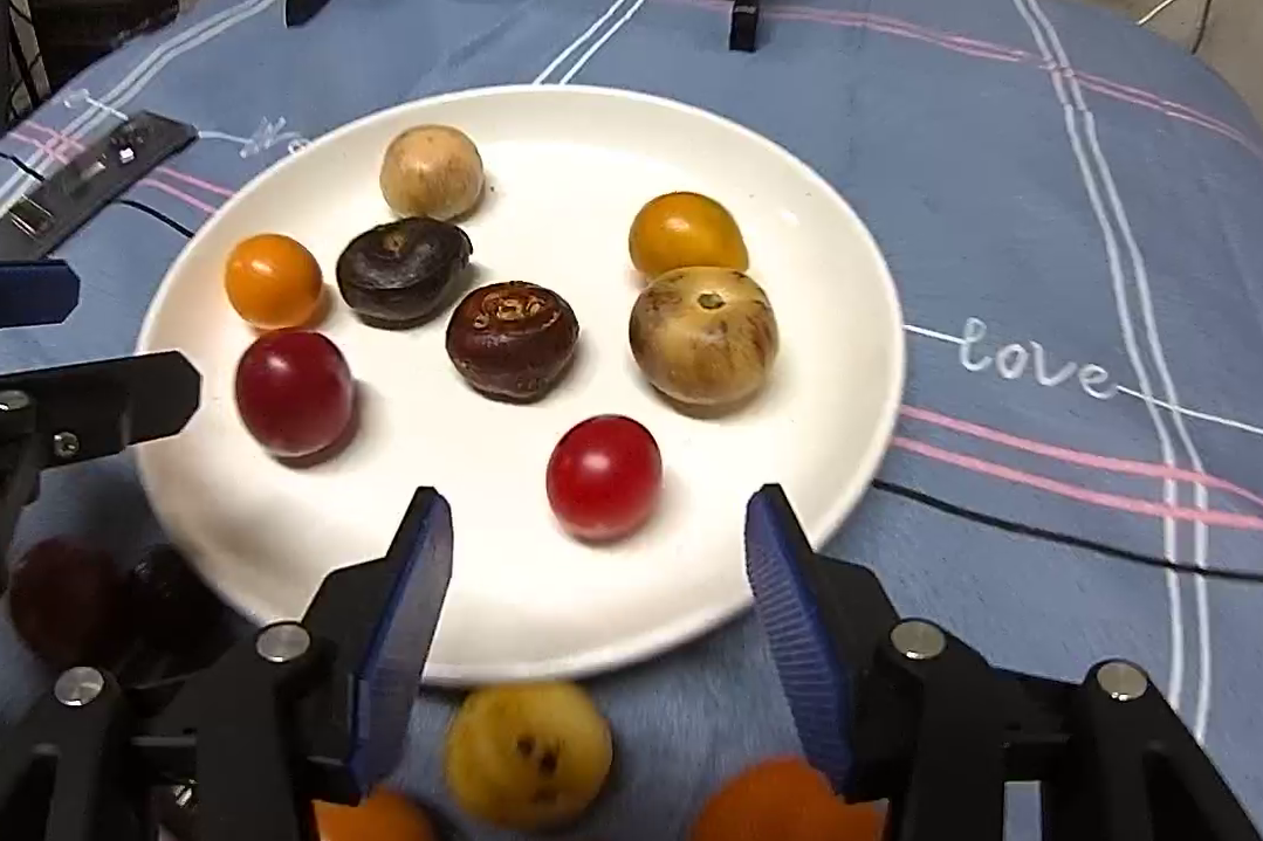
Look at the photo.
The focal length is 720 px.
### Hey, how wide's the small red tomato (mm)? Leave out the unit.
30

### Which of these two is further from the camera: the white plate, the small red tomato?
white plate

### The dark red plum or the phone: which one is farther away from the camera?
phone

